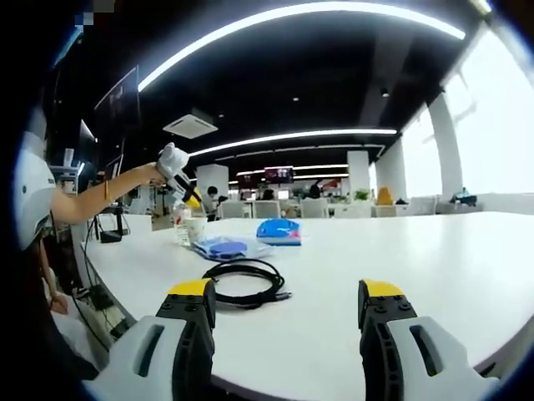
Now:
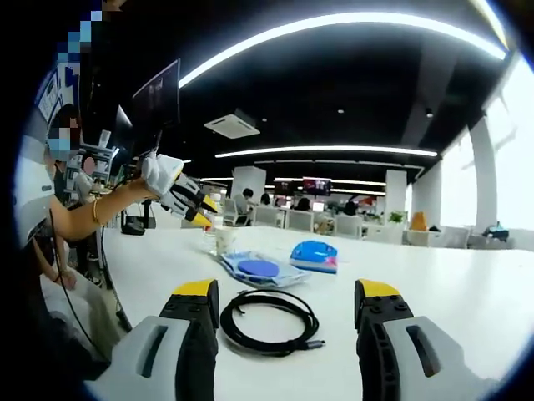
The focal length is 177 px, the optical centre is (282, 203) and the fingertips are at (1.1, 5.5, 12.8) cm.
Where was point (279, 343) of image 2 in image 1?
[250, 296]
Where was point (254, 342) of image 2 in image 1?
[229, 297]
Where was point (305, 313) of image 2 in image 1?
[272, 275]
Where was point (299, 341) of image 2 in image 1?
[268, 294]
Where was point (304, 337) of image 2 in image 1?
[272, 290]
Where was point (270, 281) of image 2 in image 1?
[238, 254]
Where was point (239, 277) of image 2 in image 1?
[212, 258]
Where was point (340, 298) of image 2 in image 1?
[305, 265]
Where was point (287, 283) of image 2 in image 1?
[254, 255]
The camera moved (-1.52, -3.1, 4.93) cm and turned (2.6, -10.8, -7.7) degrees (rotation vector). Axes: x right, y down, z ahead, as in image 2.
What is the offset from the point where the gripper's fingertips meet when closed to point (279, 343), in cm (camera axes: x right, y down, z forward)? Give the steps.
In image 1: (250, 296)
Lens distortion: too large to triangulate
Depth: about 14.7 cm
Right of the camera: about -0.3 cm
Down from the camera: about 15.1 cm
From the fingertips = (right, down, depth) - fingertips = (-0.3, 15.1, 14.7) - (1.1, 5.5, 12.8) = (-1.4, 9.6, 1.9) cm
If I closed now, would that point be between the fingertips? no
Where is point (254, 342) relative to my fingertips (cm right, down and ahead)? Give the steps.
In image 1: (229, 297)
Lens distortion: too large to triangulate
Depth: about 14.5 cm
Right of the camera: about -3.0 cm
Down from the camera: about 14.8 cm
From the fingertips = (right, down, depth) - fingertips = (-3.0, 14.8, 14.5) - (1.1, 5.5, 12.8) = (-4.1, 9.3, 1.7) cm
If I closed now, would that point be between the fingertips? no
